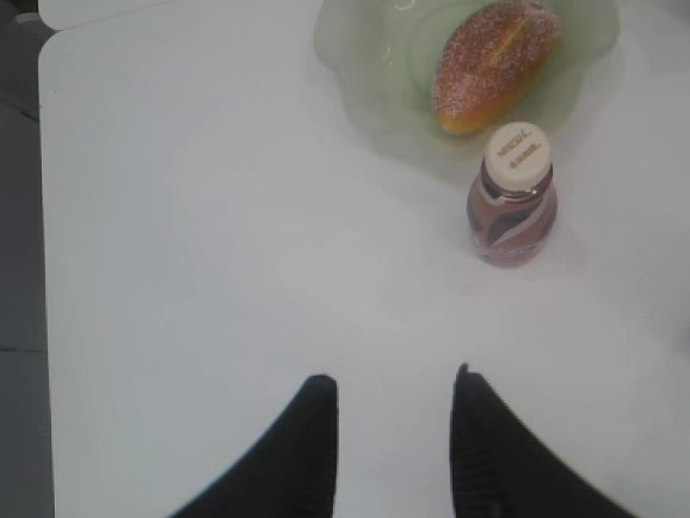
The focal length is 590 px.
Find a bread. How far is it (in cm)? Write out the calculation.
Location: (499, 49)
Edge pixels: (450, 37), (527, 91)
Size in the image = sqrt((527 - 450)**2 + (91 - 37)**2) = 94 px
Physical size ~ 6.8 cm
Distance from the camera = focal length * physical size / size in the image = 590 * 6.8 / 94 = 42.7 cm
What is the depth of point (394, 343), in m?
0.445
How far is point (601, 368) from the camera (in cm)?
41.5
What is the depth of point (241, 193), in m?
0.492
